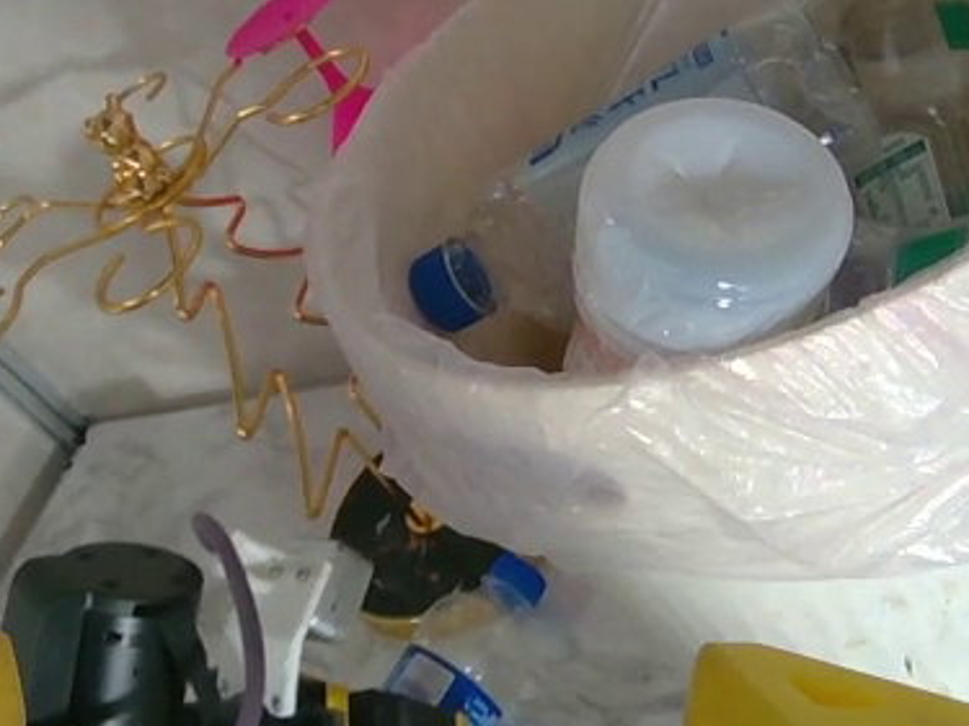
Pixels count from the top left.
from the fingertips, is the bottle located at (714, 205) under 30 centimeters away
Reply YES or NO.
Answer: YES
